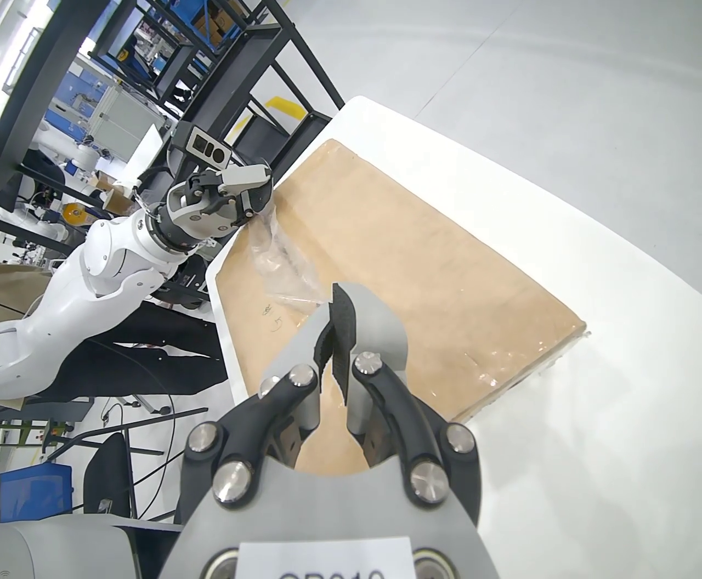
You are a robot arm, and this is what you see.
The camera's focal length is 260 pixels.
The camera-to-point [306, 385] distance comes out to 0.078 m.
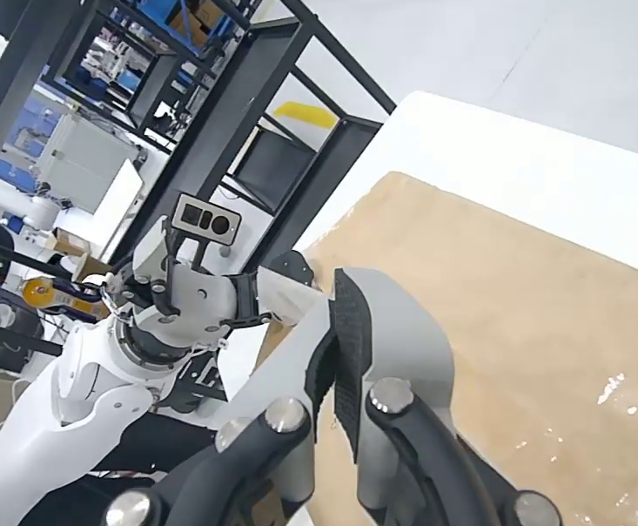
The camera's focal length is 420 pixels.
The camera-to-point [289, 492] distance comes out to 0.081 m.
